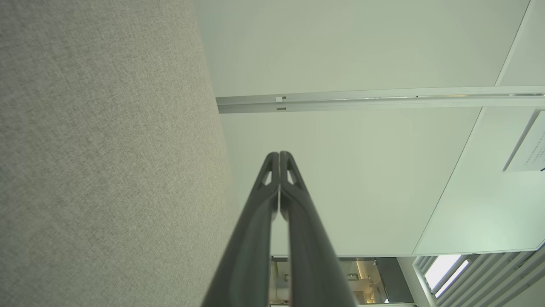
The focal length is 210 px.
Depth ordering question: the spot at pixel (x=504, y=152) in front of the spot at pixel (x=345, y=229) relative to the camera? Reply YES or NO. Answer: YES
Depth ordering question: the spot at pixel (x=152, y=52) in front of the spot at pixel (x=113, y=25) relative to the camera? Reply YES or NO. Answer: NO
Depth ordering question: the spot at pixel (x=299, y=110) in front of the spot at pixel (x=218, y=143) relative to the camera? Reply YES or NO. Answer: NO
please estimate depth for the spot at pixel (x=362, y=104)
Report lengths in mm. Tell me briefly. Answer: Around 746 mm.
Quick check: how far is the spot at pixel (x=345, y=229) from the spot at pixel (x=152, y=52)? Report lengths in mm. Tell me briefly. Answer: Looks like 1180 mm.
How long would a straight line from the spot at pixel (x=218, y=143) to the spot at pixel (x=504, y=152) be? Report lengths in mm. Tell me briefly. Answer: About 1147 mm apart.
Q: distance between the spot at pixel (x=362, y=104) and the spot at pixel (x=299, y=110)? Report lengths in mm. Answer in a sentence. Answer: I get 227 mm.
